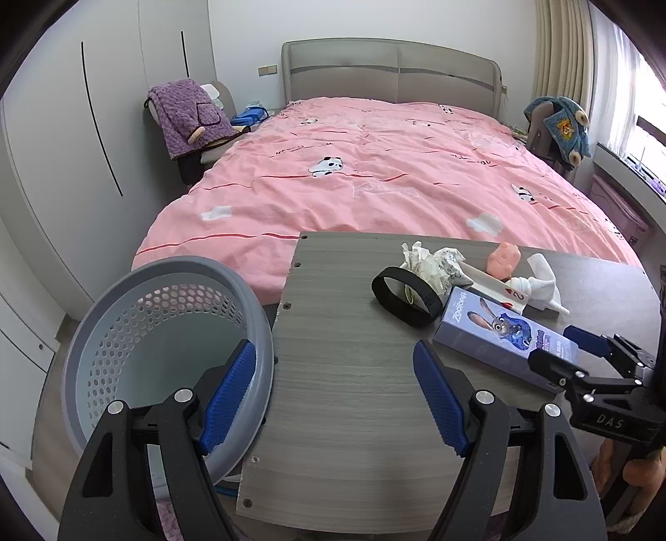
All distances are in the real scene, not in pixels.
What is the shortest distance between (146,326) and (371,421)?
12.39 inches

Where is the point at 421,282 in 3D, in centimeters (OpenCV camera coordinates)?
(7.3, -0.1, 20.9)

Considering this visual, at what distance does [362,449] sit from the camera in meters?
0.157

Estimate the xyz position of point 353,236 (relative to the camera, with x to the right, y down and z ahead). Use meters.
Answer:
(0.023, -0.059, 0.311)

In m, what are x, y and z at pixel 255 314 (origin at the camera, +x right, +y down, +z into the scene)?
(-0.066, 0.025, 0.208)

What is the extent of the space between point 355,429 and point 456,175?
64.4 cm

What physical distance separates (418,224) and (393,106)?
146.1cm

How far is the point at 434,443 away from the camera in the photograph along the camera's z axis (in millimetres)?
154

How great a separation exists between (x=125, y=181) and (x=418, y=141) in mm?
1433

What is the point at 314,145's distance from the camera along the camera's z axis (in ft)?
2.492

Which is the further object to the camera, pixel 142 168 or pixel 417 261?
pixel 142 168

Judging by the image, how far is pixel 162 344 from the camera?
31.0 centimetres

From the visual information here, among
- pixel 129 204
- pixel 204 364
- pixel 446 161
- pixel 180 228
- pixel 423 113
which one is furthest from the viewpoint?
pixel 423 113

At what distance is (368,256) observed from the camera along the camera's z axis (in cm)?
28.6

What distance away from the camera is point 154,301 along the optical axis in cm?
28.0

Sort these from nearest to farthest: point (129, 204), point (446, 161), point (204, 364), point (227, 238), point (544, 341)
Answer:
point (544, 341) < point (204, 364) < point (227, 238) < point (446, 161) < point (129, 204)

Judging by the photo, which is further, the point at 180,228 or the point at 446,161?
the point at 446,161

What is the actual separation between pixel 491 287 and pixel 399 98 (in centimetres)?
211.5

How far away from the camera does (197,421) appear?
0.211 feet

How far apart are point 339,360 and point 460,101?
233.0cm

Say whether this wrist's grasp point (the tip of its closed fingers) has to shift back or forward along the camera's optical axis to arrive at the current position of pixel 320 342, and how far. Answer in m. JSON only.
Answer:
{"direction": "forward", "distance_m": 0.088}

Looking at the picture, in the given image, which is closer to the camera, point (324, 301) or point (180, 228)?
point (324, 301)

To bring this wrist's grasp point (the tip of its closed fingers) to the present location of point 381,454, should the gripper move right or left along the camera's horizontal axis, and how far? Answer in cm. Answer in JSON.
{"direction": "right", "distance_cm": 3.4}

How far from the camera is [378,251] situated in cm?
29.1

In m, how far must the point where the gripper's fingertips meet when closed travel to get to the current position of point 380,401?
0.083

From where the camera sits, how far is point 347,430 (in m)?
0.167

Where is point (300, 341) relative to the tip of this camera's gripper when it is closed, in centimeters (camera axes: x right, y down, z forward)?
(-2.9, 1.5, 8.9)
